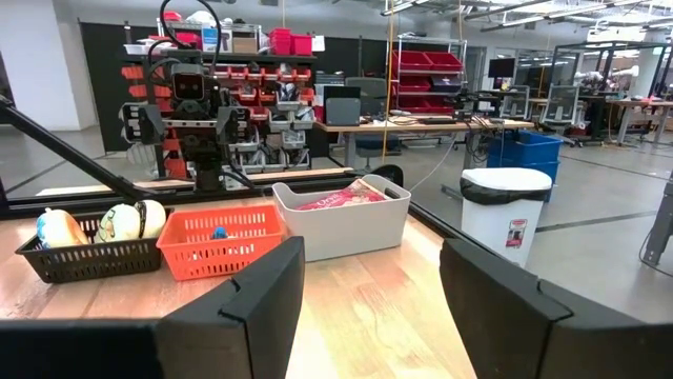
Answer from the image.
Query: Which is at a greater distance from the camera, the point at (434, 82) or the point at (473, 99)?
Result: The point at (434, 82).
Query: Say which is more distant from the camera: the point at (340, 30) or the point at (604, 214).
Result: The point at (340, 30).
Query: Please report the distance between the lens and the point at (382, 99). No need to be exact.
Result: About 2.6 meters.
Query: For this image, is the point at (444, 233) less than 0.2 meters away from the camera? Answer yes or no.
Result: No.
